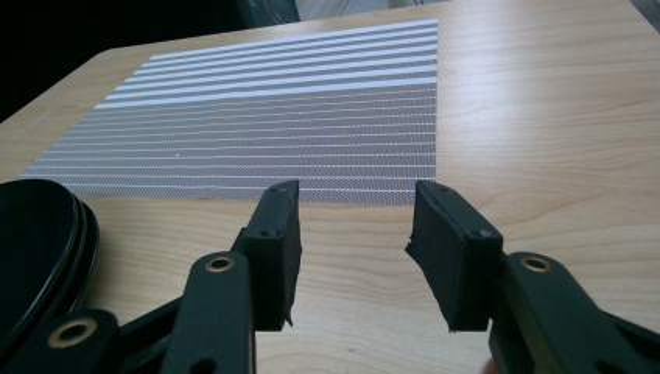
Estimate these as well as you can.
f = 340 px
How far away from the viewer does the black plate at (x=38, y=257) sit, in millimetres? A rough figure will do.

212 mm

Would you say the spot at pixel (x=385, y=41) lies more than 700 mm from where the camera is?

No

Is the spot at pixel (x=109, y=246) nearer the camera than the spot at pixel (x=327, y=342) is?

No

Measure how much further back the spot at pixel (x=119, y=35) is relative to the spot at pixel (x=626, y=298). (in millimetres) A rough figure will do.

1210 mm

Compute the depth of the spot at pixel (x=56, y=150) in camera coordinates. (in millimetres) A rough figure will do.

400 mm

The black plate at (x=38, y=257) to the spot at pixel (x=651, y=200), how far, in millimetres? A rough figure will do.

370 mm

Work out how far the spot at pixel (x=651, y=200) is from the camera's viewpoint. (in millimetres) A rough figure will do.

193 mm

